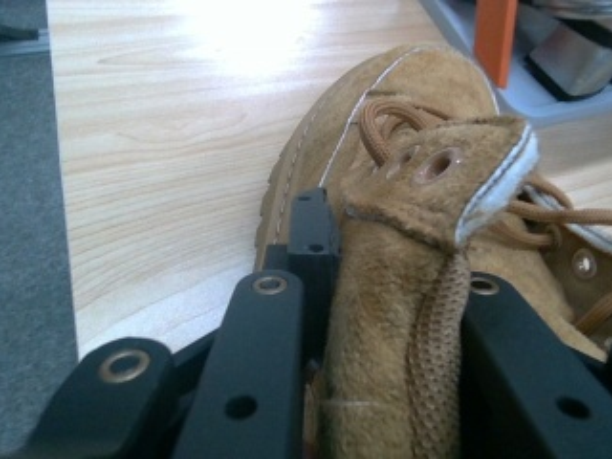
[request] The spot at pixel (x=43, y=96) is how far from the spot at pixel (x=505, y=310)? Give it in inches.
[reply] 46.9 inches
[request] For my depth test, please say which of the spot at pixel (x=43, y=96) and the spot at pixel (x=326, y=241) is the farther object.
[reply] The spot at pixel (x=43, y=96)
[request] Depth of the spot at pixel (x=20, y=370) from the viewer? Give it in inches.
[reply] 29.4 inches
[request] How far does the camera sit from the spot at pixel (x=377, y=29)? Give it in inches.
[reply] 12.6 inches
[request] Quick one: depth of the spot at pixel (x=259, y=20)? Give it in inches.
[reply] 12.1 inches
